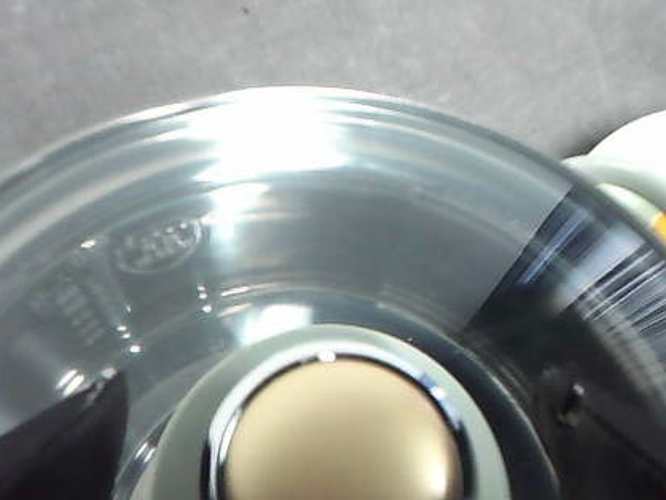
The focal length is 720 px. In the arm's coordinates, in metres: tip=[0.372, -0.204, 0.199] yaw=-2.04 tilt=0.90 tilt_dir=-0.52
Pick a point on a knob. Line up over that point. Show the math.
Knob: pixel (340, 460)
Spot straight below the gripper: (334, 392)
Gap right in the image ≈ 0.001 m
Gap up in the image ≈ -0.013 m
Image right, in the arm's axes = (cos(yaw), sin(yaw)) = (cos(-2.04), sin(-2.04)) = (-0.452, -0.892)
Image up, in the arm's axes = (-sin(yaw), cos(yaw)) = (0.892, -0.452)
Move = gap right * image right + gap up * image up = 0.001 * (-0.452, -0.892) + (-0.013) * (0.892, -0.452) = (-0.012, 0.005) m
Target = tip + move = (0.372, -0.204) + (-0.012, 0.005) = (0.360, -0.199) m
Distance to move = sqrt((-0.012)^2 + 0.005^2) = 0.013 m
Lined up already (within 0.02 m)? 0.013 < 0.02, so yes
